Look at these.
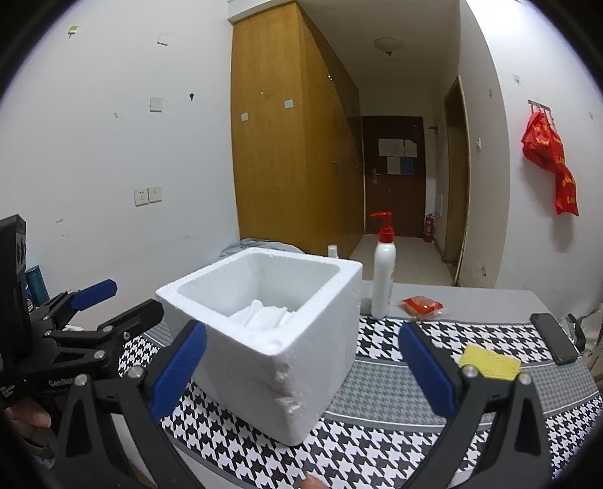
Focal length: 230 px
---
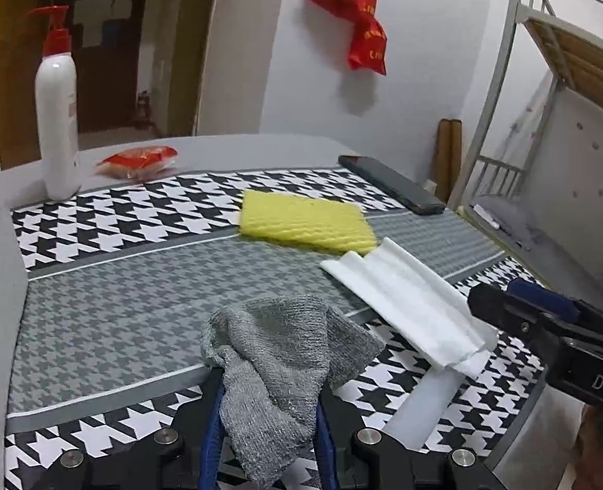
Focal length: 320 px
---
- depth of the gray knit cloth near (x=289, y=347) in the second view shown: 4.2 in
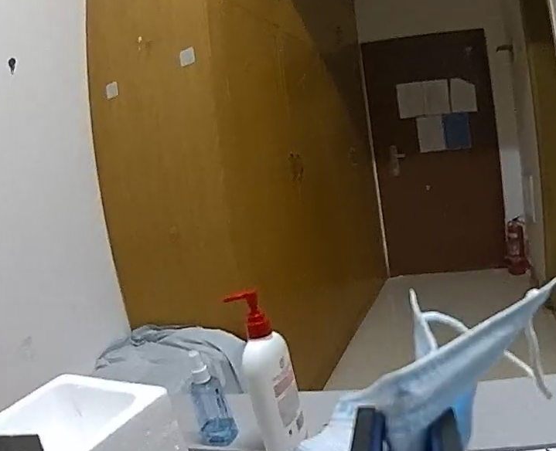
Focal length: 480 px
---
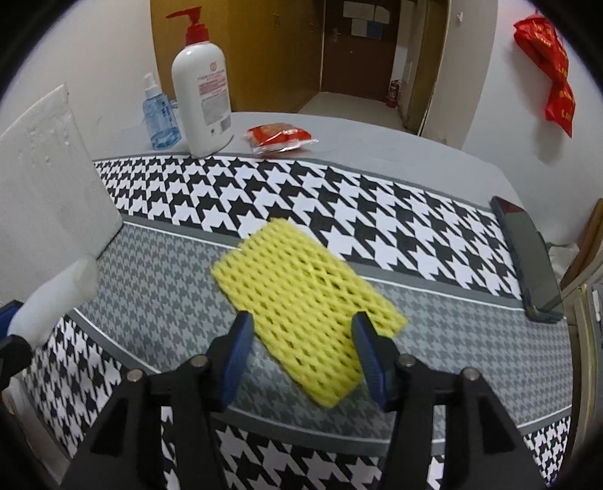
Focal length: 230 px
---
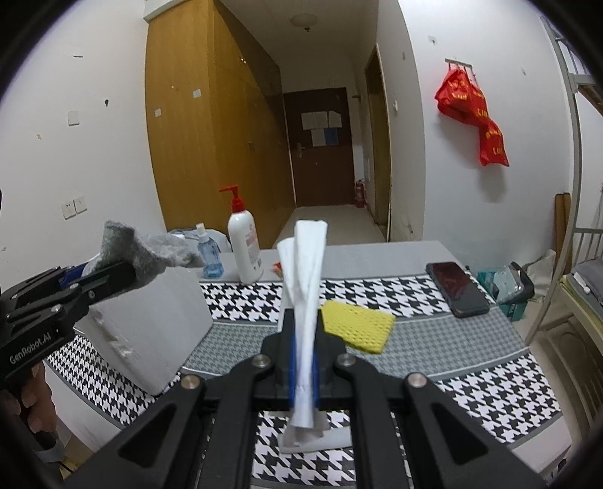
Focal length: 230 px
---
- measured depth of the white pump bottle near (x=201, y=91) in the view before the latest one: 7.3 in
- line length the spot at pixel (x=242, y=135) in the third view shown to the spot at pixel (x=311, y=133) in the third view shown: 32.6 in
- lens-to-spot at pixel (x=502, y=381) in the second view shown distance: 7.0 in
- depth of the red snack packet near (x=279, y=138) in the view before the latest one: 9.0 in
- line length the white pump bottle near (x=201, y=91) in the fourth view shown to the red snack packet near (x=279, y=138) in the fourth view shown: 4.2 in
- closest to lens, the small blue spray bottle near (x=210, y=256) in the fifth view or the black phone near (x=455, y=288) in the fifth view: the black phone
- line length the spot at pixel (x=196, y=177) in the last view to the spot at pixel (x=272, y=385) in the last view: 63.6 in
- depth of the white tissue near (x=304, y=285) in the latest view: 4.4 in
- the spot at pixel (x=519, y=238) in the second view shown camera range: 48.4 in
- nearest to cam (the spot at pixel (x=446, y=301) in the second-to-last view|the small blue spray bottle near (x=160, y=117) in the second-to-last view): the spot at pixel (x=446, y=301) in the second-to-last view
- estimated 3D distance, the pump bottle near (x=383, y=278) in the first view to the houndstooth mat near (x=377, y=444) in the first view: 10.8 in
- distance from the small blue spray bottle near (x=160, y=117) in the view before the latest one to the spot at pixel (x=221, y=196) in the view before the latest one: 7.9 in
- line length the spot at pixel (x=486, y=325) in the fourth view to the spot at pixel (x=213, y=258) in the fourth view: 8.5 in
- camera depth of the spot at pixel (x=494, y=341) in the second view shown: 7.3 in
